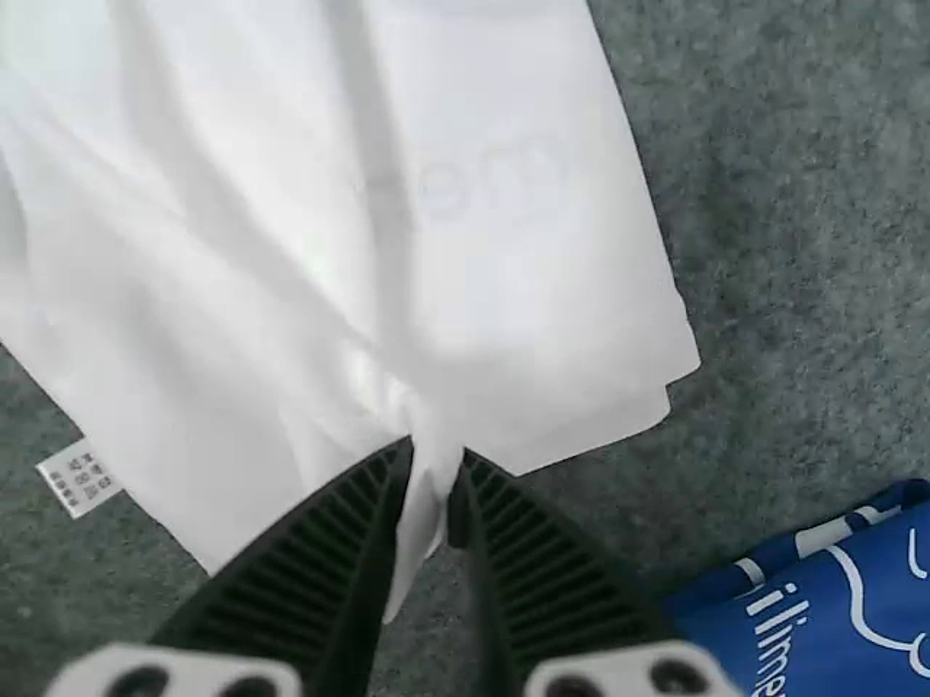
The blue shirt at column 829, row 612 and the white shirt at column 365, row 219 are 7.1 in apart.
In reality, the care label is 0.5 in wide.
The blue shirt at column 829, row 612 lies at roughly 8.0 in from the camera.
